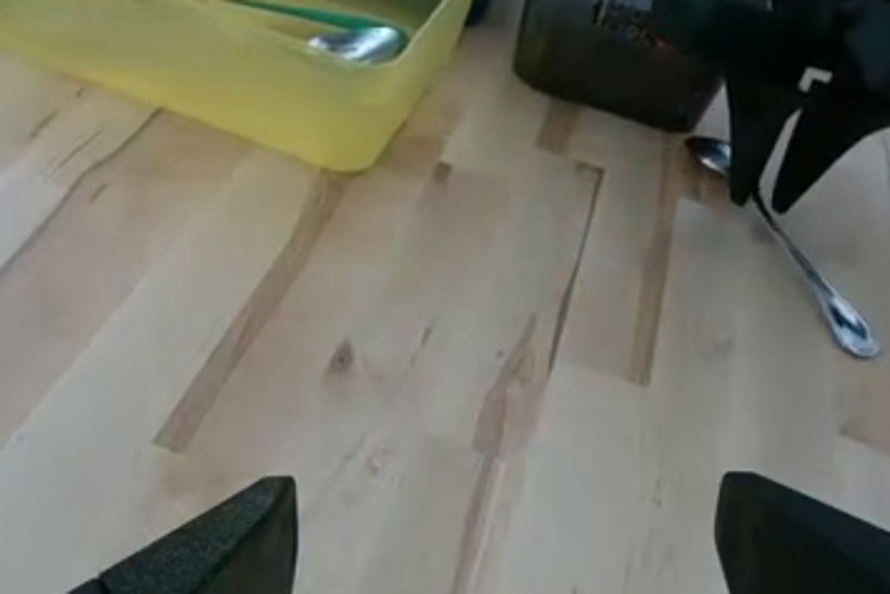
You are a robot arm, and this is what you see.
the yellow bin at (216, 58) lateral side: left
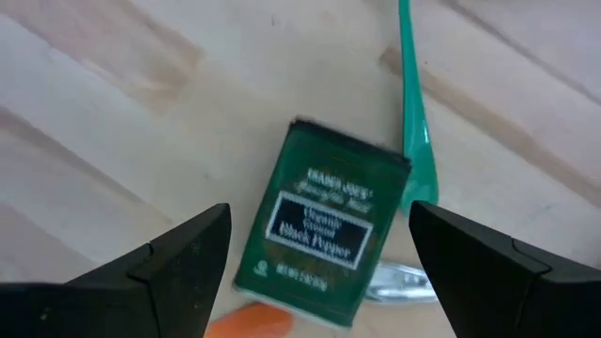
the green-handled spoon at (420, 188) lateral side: right
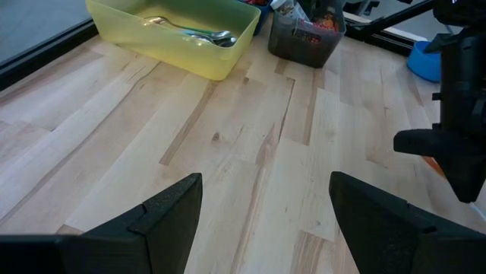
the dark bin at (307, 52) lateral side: right
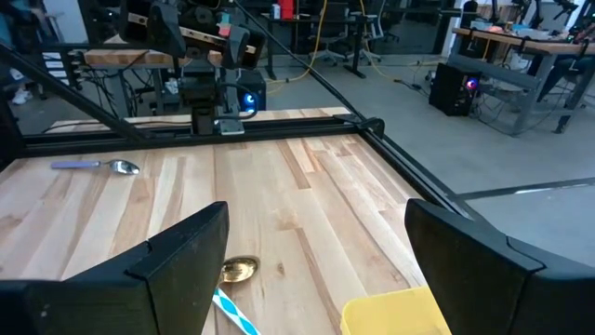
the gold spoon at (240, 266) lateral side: left
